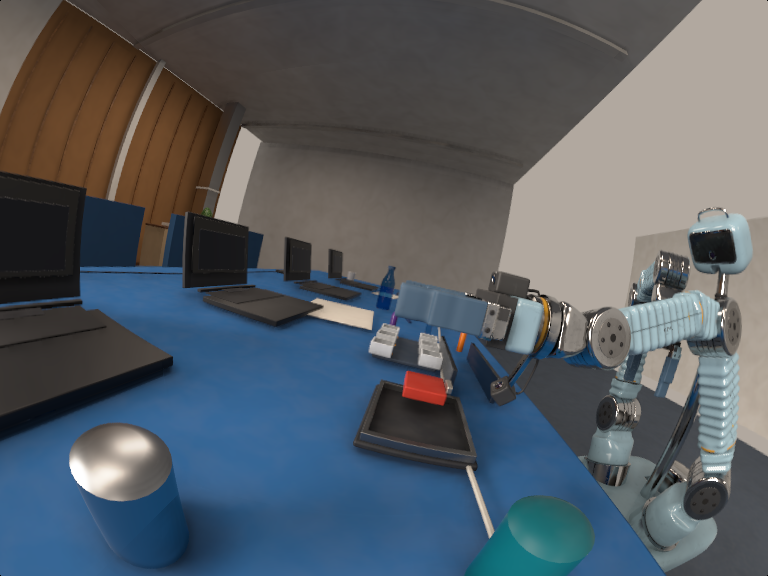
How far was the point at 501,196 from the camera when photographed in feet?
18.883

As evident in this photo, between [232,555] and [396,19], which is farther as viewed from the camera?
[396,19]

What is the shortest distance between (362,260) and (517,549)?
6.162 metres

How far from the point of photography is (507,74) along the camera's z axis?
2.410 meters

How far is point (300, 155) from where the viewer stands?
6.246m

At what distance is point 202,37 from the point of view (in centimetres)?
219.1

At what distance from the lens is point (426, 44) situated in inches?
90.27

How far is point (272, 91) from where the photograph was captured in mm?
3762

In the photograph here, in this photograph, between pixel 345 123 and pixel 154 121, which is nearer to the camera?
pixel 154 121

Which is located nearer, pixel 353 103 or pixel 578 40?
pixel 578 40

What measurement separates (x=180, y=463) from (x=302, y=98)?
203.39 inches

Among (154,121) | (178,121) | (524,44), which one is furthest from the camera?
(178,121)

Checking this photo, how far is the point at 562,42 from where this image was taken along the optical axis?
1.606 meters

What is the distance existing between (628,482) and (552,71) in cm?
341.9

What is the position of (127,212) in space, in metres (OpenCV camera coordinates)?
(-1.374, -0.405, 1.079)

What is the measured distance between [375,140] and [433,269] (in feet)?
9.663

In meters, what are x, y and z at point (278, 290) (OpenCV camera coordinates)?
(-0.412, 0.010, 1.078)

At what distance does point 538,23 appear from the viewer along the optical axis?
1.461 m

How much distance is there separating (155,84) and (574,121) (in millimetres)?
6232

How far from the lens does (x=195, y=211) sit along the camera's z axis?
4335 millimetres

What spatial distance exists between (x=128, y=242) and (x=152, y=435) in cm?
167.7

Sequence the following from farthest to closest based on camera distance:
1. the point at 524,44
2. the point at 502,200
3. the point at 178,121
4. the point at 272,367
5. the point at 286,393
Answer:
the point at 502,200 > the point at 178,121 > the point at 524,44 > the point at 272,367 > the point at 286,393

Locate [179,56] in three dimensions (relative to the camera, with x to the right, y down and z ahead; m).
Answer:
(-3.030, -3.430, 2.510)
